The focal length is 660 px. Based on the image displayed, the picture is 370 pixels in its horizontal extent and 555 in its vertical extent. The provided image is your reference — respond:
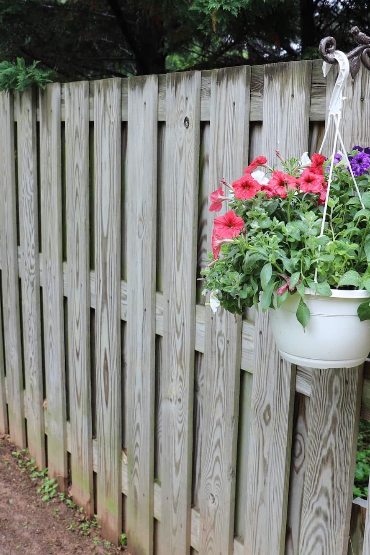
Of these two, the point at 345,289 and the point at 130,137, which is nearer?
the point at 345,289

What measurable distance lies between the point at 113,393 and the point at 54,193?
970 millimetres

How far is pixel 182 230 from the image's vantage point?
2270mm

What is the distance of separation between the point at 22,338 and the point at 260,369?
188 centimetres

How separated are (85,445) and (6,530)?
0.52m

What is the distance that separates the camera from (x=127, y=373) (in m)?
2.70

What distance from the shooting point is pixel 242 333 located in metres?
2.09

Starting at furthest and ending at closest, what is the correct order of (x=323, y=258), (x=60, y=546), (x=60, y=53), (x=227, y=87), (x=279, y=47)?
1. (x=60, y=53)
2. (x=279, y=47)
3. (x=60, y=546)
4. (x=227, y=87)
5. (x=323, y=258)

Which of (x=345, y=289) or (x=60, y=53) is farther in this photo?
(x=60, y=53)

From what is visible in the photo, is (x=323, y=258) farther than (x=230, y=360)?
No

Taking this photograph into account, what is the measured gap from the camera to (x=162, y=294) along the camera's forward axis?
8.02 ft

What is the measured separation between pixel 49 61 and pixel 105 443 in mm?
3064

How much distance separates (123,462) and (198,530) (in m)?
0.53

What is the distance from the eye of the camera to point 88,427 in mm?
3010

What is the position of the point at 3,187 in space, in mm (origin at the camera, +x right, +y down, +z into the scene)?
(-973, -483, 3503)

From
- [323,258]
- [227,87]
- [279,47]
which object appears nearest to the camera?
[323,258]

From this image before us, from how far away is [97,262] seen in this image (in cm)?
279

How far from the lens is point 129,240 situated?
101 inches

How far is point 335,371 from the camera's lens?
1.81 metres

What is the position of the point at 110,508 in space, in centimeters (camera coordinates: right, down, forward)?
(-33, 102, 291)

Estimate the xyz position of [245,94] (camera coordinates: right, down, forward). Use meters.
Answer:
(0.17, -0.53, 1.95)

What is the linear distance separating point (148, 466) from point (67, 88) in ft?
5.37

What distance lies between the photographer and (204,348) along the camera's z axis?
2.25 metres
